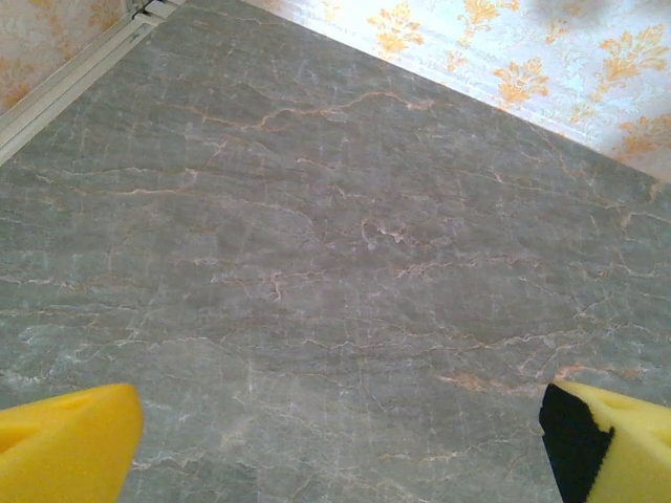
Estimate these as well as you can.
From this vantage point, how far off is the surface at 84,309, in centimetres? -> The z-distance from the camera to the surface at 84,309 is 26.8 centimetres.
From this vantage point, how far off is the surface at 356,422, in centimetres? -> The z-distance from the camera to the surface at 356,422 is 26.7 centimetres.
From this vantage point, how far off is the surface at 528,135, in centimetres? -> The z-distance from the camera to the surface at 528,135 is 44.3 centimetres.
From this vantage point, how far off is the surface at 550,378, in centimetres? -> The z-distance from the camera to the surface at 550,378 is 31.0 centimetres.
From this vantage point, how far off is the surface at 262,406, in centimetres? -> The z-distance from the camera to the surface at 262,406 is 26.1 centimetres.
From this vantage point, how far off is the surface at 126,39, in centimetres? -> The z-distance from the camera to the surface at 126,39 is 40.9 centimetres.
